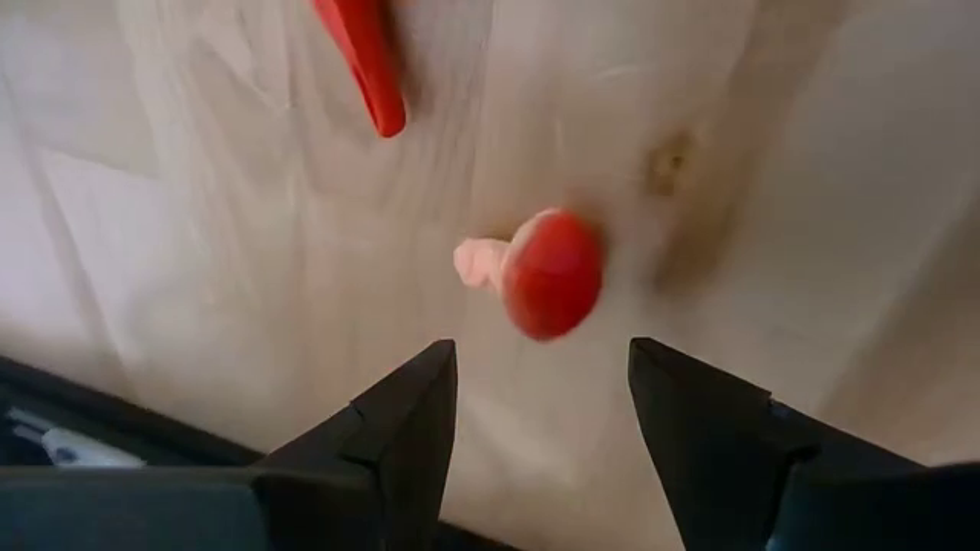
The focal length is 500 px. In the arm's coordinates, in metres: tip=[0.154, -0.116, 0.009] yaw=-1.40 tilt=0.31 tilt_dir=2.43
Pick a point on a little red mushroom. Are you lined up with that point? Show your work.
Little red mushroom: pixel (539, 274)
Going straight down, the gripper lands at: (552, 317)
Offset right in the picture ≈ -0.001 m
Offset up in the picture ≈ 0.025 m
Picture right, in the arm's axes = (cos(yaw), sin(yaw)) = (cos(-1.40), sin(-1.40)) = (0.170, -0.985)
Picture up, in the arm's axes = (-sin(yaw), cos(yaw)) = (0.985, 0.170)
Move = offset right · picture right + offset up · picture up = -0.001 · (0.170, -0.985) + 0.025 · (0.985, 0.170) = (0.024, 0.005) m
Target = tip + move = (0.154, -0.116) + (0.024, 0.005) = (0.178, -0.111) m
Distance to move = √(0.024² + 0.005²) = 0.025 m
Lined up (within 0.02 m)? 0.025 ≥ 0.02, so no
